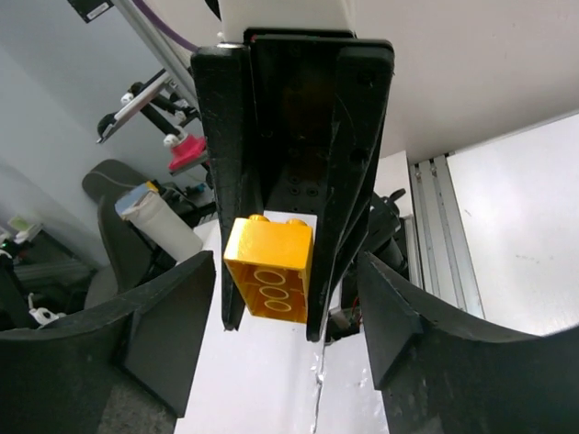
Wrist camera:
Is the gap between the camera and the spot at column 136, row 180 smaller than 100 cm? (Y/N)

N

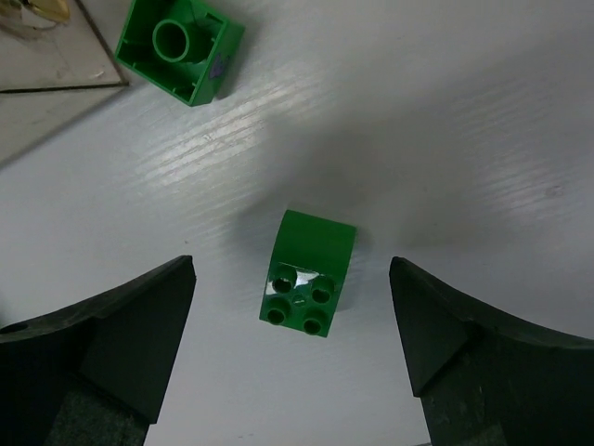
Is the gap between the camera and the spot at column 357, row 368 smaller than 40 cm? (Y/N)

Y

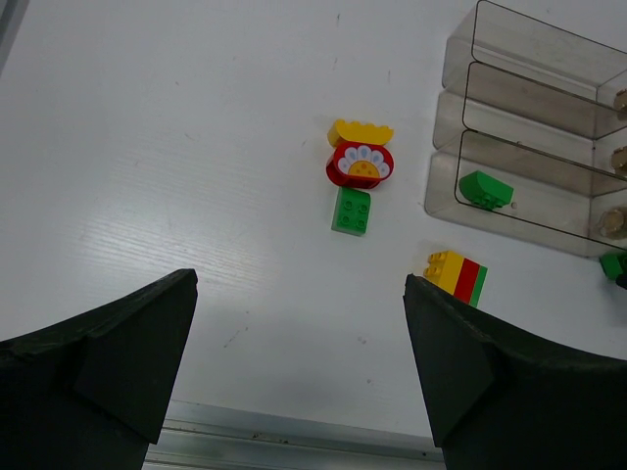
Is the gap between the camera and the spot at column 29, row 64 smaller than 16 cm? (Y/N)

N

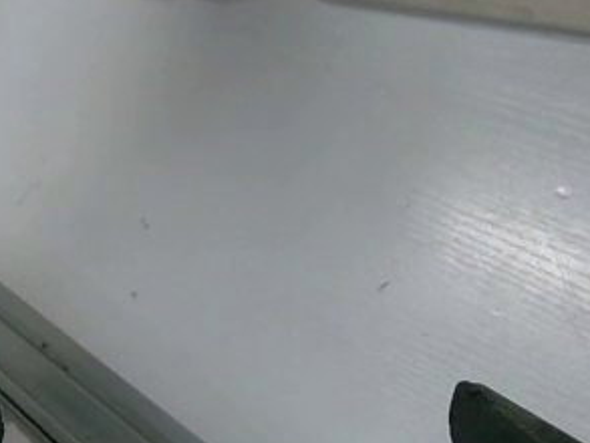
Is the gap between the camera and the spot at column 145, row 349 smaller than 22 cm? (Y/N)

N

